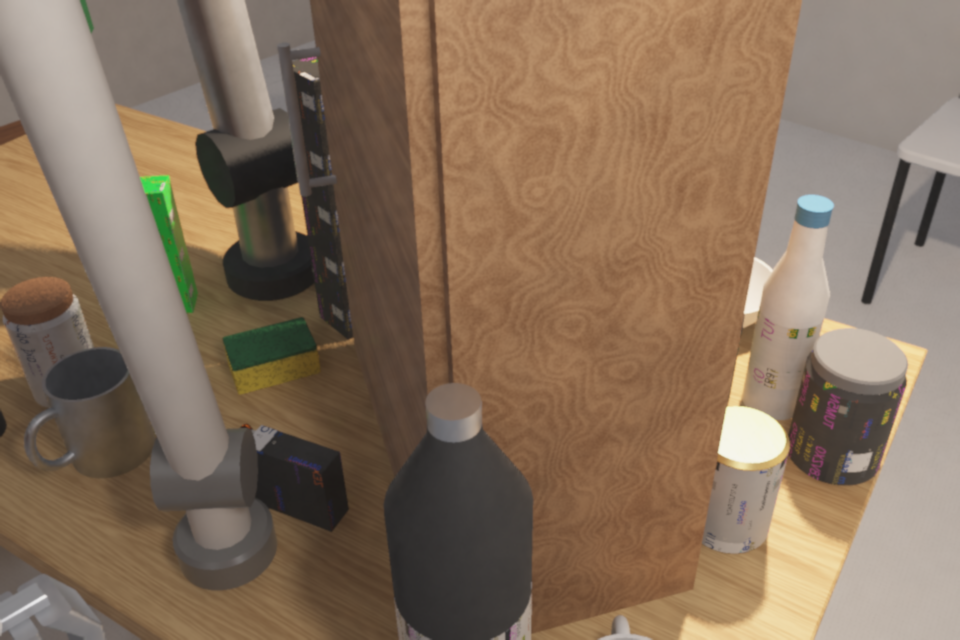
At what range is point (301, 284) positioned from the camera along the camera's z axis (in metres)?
1.119

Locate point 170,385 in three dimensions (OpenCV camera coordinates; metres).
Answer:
(-0.213, 0.045, 0.641)

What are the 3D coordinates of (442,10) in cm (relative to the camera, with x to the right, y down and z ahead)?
(-1.7, -14.3, 43.0)

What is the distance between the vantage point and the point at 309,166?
94.7cm

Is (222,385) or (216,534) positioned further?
(222,385)

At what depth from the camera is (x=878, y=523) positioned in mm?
1917

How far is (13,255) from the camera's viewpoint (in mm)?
1212

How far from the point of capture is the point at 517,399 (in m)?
0.587

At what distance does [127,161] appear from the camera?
1.737ft

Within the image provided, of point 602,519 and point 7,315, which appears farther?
point 7,315

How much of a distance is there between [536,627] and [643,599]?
0.092 metres

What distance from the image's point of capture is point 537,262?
1.738 ft

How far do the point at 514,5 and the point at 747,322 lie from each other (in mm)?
652

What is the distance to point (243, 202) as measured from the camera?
104.7 cm

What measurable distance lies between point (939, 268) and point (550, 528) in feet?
7.788

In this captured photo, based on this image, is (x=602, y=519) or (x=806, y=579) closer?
(x=602, y=519)

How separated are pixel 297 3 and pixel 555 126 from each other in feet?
12.887
